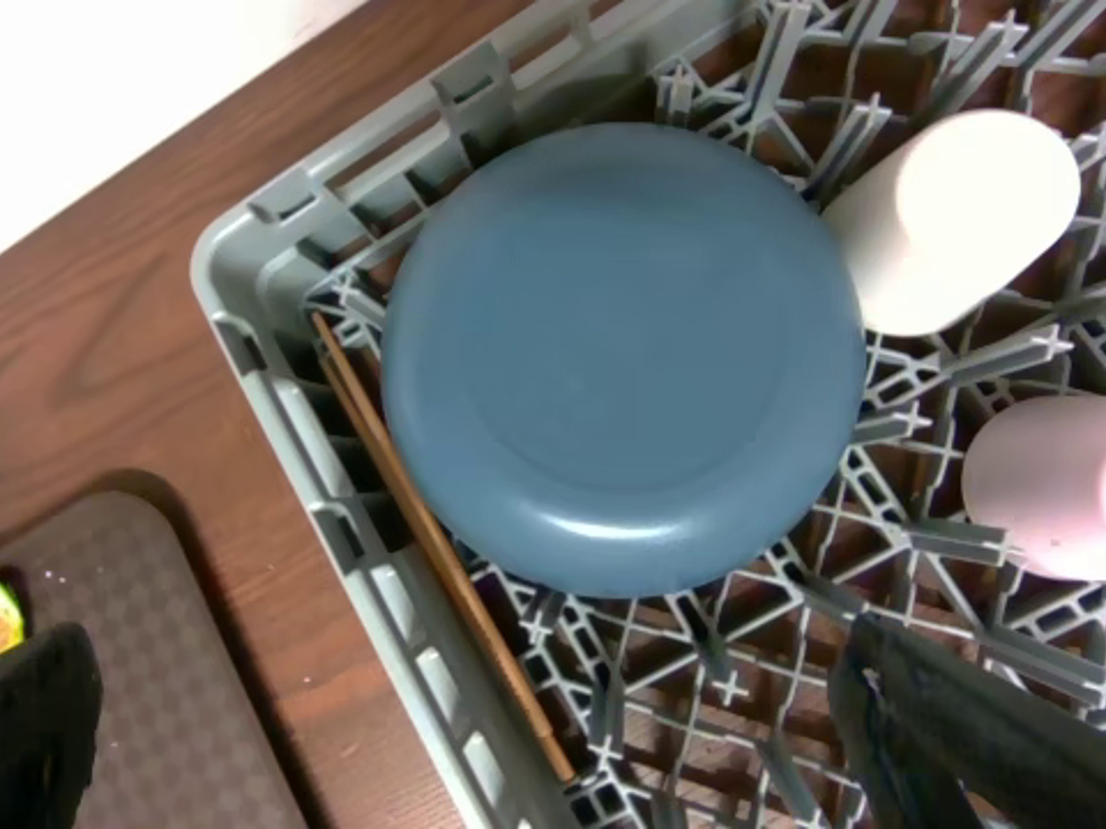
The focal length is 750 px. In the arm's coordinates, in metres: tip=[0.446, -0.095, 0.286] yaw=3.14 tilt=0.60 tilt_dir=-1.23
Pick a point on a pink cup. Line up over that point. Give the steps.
Pink cup: pixel (1084, 461)
Going straight down, the gripper lands at: (571, 570)
Error right in the picture ≈ 0.173 m
Error up in the picture ≈ 0.039 m
Picture right, in the arm's axes = (cos(yaw), sin(yaw)) = (cos(3.14), sin(3.14)) = (-1.000, 0.002)
Picture up, in the arm's axes = (-sin(yaw), cos(yaw)) = (-0.002, -1.000)
Move = error right × picture right + error up × picture up = 0.173 × (-1.000, 0.002) + 0.039 × (-0.002, -1.000) = (-0.173, -0.039) m
Target = tip + move = (0.446, -0.095) + (-0.173, -0.039) = (0.273, -0.134) m
Length of the move = √((-0.173)² + (-0.039)²) = 0.177 m
Already lined up (within 0.02 m)? 0.177 ≥ 0.02, so no
